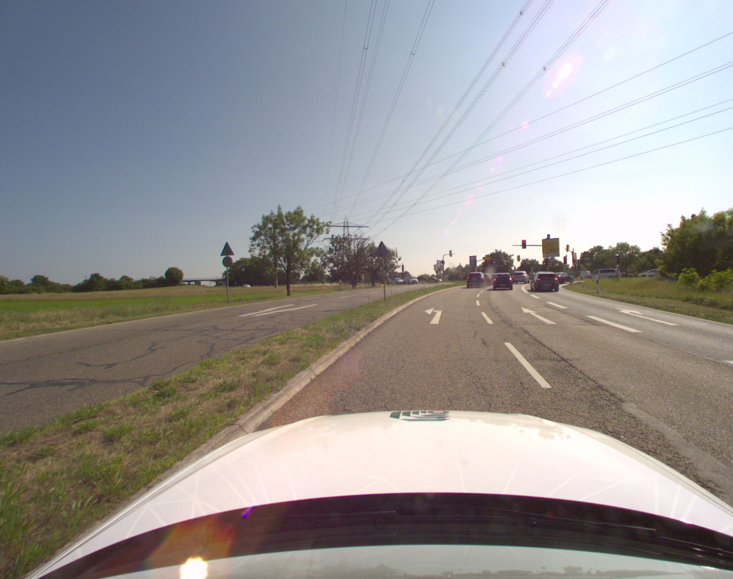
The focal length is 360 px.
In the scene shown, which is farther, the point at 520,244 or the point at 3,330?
the point at 520,244

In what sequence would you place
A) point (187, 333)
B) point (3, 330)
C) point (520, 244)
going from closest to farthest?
point (187, 333)
point (3, 330)
point (520, 244)

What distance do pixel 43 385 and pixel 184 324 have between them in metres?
6.45

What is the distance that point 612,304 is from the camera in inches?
574

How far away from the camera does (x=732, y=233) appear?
2936 centimetres

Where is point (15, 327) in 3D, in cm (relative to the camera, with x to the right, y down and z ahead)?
(-1057, 111, 1269)

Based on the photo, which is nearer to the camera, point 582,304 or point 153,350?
point 153,350

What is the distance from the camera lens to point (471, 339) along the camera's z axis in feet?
25.9

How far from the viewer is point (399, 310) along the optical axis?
14427mm

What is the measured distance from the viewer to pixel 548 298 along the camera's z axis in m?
19.0

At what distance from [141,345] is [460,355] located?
283 inches

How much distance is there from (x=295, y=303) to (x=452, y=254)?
189 feet

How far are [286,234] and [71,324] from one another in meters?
15.0

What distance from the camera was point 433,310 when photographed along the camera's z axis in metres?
14.1

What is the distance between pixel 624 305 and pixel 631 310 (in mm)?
2261

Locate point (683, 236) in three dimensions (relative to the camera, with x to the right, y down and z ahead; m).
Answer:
(32.08, -5.20, 32.40)

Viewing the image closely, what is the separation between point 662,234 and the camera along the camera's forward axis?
34.7 meters

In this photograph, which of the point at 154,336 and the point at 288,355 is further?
the point at 154,336

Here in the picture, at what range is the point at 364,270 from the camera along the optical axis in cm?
4404

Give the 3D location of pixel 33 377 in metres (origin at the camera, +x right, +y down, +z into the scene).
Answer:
(-5.07, 1.33, 6.42)

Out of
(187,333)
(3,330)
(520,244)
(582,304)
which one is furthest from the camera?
(520,244)

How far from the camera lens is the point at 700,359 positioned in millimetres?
5429

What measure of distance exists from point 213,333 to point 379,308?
219 inches
